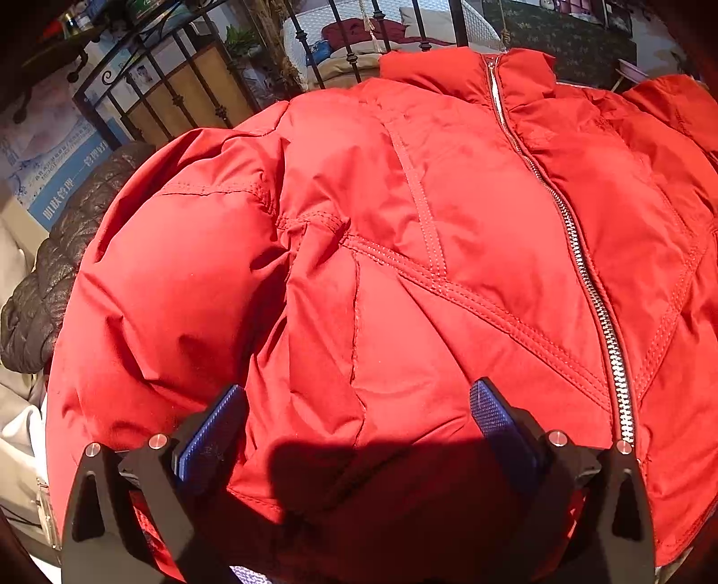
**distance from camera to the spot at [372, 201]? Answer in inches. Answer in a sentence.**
The distance between the lens and the spot at [372, 201] is 5.6 inches.

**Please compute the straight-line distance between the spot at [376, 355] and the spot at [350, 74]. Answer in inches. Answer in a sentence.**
The segment joining the spot at [376, 355] and the spot at [350, 74] has a length of 49.2 inches.

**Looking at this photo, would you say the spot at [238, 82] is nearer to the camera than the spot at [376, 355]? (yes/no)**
no

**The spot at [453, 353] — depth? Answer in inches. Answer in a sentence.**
The spot at [453, 353] has a depth from the camera of 4.3 inches.

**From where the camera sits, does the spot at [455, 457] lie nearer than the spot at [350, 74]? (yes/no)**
yes

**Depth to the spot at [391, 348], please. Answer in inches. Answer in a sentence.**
The distance from the camera to the spot at [391, 348] comes out to 4.3 inches.

